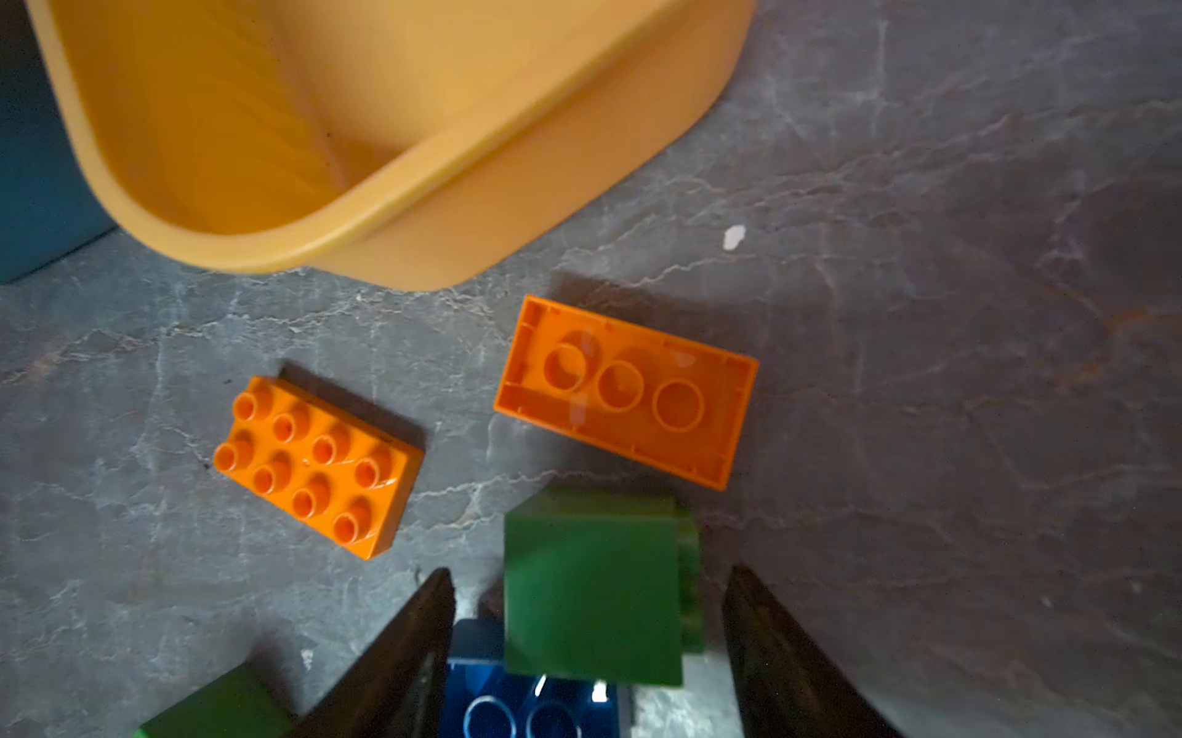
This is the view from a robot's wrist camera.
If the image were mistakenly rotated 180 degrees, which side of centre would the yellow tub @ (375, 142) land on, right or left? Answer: right
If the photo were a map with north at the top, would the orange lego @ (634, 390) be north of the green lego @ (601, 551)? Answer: yes
